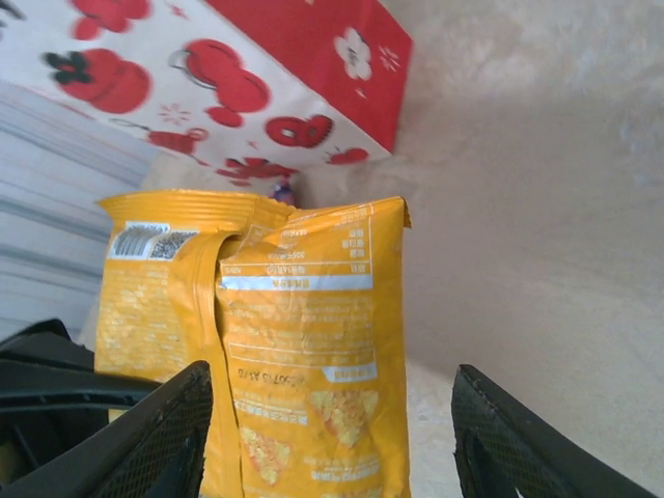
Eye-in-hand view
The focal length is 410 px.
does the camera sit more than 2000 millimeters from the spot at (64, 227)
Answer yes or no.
No.
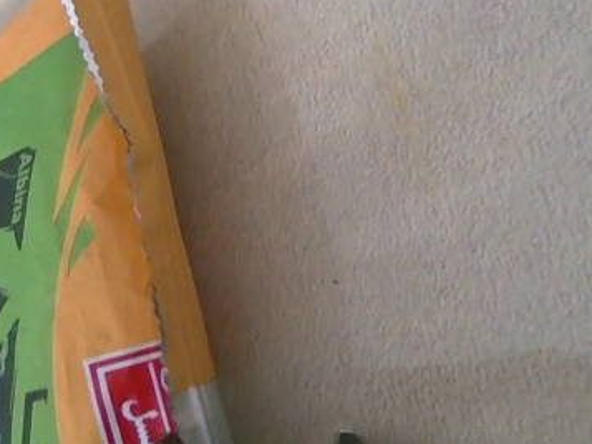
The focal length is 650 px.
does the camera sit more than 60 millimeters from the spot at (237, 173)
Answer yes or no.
Yes.
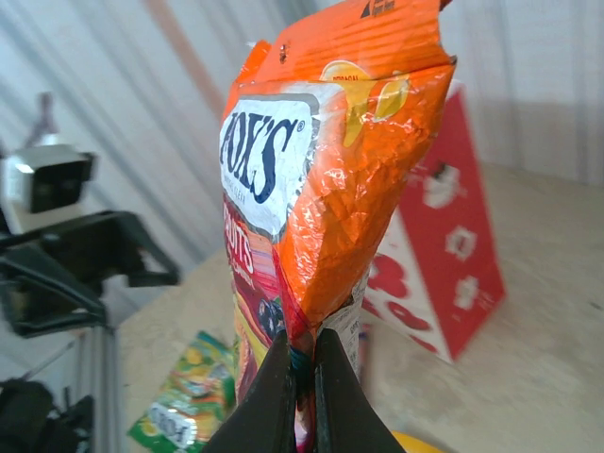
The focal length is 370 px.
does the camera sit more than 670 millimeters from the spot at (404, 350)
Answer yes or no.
No.
